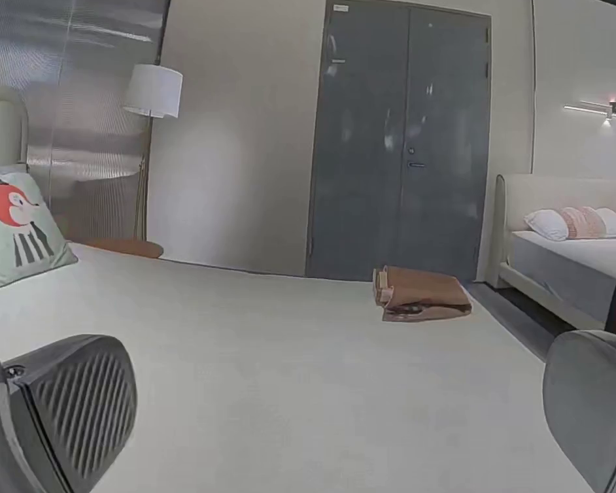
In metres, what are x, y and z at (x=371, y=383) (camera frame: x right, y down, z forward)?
(0.123, 0.286, 0.739)

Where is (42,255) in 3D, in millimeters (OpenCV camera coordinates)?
(-881, 83, 1061)

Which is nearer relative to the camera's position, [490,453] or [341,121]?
[490,453]

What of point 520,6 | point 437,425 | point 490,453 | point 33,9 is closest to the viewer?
point 490,453

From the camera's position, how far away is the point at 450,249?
3.001 m

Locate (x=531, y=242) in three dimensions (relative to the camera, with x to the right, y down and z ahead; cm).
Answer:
(157.2, 4.4, 233.9)

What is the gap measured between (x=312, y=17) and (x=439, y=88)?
1.205 m

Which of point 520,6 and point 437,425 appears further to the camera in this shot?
point 520,6

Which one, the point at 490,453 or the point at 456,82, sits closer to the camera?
the point at 490,453

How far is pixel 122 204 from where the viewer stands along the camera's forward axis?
2.589m

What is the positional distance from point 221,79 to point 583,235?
10.152ft

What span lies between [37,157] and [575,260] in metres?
3.004

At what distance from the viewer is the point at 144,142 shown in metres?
2.763

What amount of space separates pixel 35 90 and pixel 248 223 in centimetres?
186.4

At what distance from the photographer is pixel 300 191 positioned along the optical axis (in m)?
2.925

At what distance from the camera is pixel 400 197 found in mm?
2914

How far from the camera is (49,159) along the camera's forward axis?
170.8cm

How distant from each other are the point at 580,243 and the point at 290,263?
2221 millimetres

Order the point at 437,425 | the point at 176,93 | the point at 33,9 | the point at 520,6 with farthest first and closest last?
the point at 520,6
the point at 176,93
the point at 33,9
the point at 437,425

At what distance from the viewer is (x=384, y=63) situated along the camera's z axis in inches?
105.07

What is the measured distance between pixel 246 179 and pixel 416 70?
1.652 m

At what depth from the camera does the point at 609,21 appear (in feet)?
7.736

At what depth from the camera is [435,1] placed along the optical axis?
2.508 m
